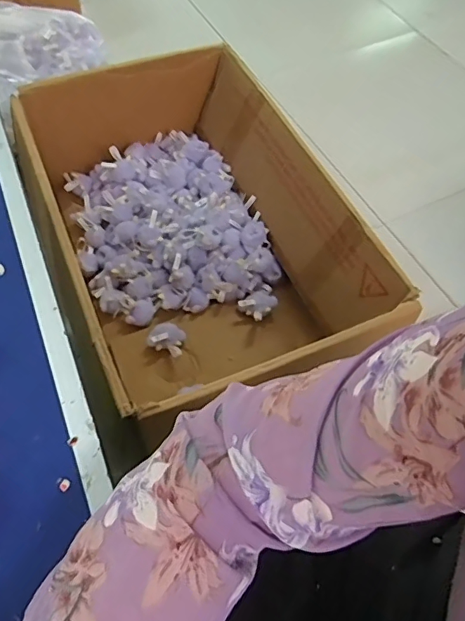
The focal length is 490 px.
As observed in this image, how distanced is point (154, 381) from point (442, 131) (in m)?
1.167

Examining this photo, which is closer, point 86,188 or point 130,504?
point 130,504

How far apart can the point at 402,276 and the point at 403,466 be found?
22.28 inches

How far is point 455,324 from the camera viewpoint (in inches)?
9.66

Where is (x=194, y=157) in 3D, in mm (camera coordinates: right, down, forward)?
(-88, -352, 1097)

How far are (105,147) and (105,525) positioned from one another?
3.224ft

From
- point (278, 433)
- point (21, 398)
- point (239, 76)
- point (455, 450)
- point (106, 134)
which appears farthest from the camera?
point (106, 134)

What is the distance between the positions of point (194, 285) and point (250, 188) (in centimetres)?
24.4

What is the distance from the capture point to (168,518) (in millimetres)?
296

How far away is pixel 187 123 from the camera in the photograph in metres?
1.133

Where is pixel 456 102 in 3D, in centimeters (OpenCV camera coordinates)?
(64.1, -59.9, 140.3)

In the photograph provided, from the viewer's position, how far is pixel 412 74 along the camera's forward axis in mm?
1433

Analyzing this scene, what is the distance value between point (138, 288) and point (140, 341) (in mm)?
109

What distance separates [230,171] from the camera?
108.1cm

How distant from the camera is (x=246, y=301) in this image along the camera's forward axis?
983 mm

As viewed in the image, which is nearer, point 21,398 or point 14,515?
point 14,515

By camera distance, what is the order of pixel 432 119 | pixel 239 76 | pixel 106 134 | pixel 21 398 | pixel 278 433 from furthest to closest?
pixel 432 119 → pixel 106 134 → pixel 239 76 → pixel 21 398 → pixel 278 433

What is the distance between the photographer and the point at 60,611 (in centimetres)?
27.5

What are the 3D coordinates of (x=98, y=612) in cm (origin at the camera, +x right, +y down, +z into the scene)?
(-7.2, 15.9, 27.3)

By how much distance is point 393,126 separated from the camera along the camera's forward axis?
155.1 cm

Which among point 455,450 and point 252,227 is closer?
point 455,450

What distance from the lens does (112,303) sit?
97.5cm

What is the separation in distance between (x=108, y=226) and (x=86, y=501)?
0.779m
